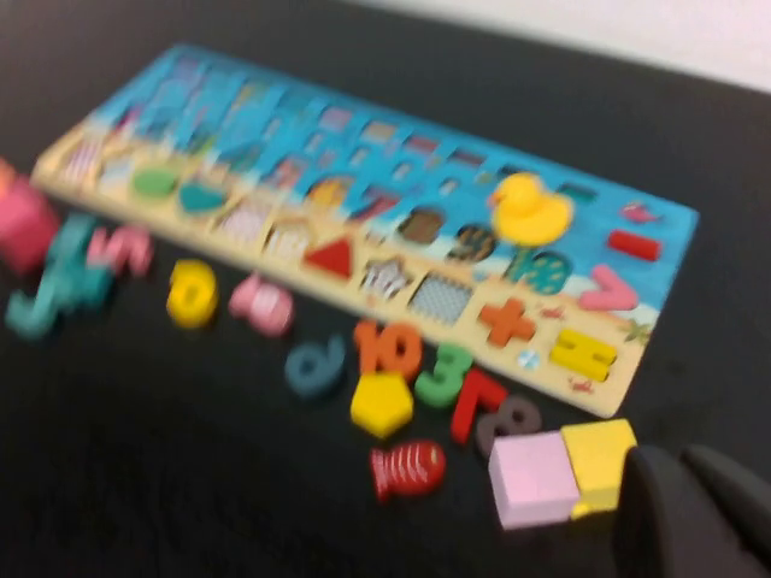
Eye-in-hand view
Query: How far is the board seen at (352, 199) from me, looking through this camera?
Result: 0.53 meters or so.
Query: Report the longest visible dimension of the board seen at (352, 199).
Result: Best guess, 0.46 meters.
